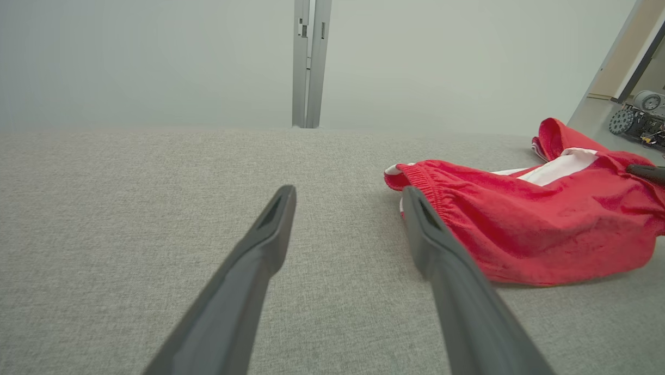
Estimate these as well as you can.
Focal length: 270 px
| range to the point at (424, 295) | 20.1 centimeters. |
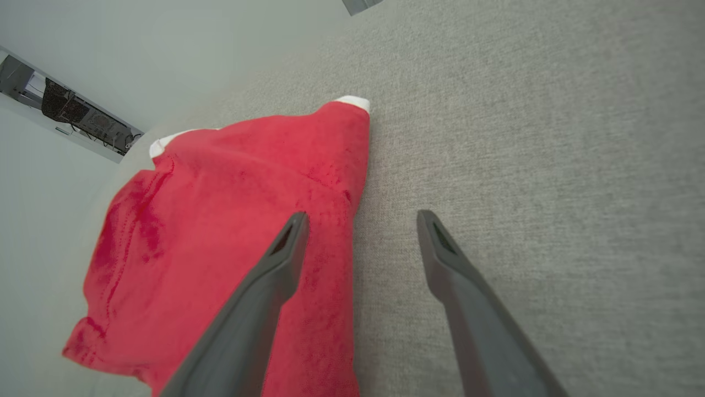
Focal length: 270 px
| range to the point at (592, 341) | 8.4 centimeters. |
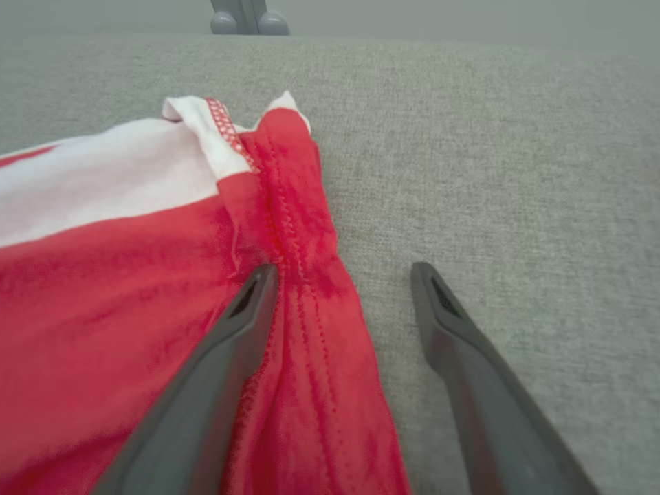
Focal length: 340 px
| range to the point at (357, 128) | 13.5 centimeters. |
